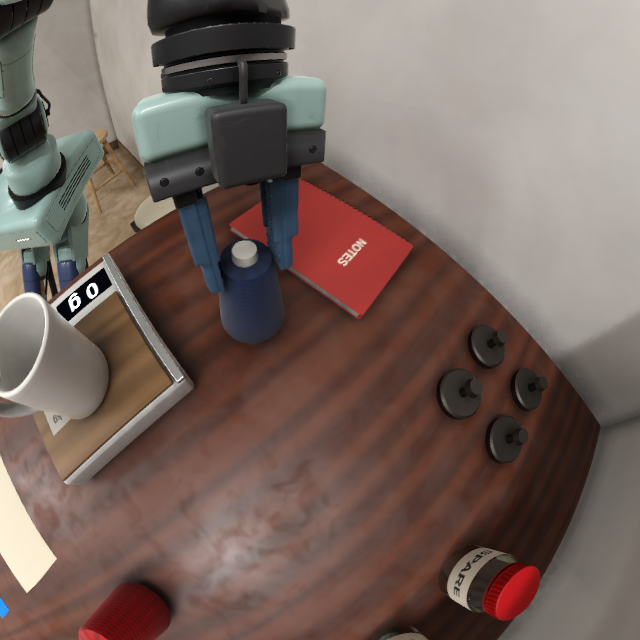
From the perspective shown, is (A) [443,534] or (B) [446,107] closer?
(A) [443,534]

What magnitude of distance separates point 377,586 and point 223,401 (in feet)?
0.823

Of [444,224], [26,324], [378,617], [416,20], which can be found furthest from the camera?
[444,224]

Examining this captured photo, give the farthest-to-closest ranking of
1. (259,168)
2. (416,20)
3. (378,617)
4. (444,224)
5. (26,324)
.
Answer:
(444,224)
(416,20)
(378,617)
(26,324)
(259,168)

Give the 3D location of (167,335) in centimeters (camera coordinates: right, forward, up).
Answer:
(-16.7, 27.7, -1.7)

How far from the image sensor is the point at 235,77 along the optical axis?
81 mm

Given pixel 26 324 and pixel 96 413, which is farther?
pixel 96 413

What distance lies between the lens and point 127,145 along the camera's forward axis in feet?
4.871

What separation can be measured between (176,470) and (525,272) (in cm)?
50.8

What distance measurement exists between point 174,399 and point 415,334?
10.72 inches

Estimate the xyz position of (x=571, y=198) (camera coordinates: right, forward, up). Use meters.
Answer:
(0.310, 0.224, 0.150)

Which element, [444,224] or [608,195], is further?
[444,224]

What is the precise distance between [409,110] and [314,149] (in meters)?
0.303

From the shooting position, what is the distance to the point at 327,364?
29.1cm

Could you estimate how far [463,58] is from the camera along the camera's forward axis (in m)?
0.205

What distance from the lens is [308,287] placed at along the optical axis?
0.330 meters

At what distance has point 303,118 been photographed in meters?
0.115

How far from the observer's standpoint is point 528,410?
0.950ft

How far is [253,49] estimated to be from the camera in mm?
74

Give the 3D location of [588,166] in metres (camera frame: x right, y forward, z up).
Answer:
(0.311, 0.183, 0.178)

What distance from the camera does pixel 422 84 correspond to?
268 millimetres

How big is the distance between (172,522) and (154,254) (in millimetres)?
317

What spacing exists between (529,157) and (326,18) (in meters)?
0.370
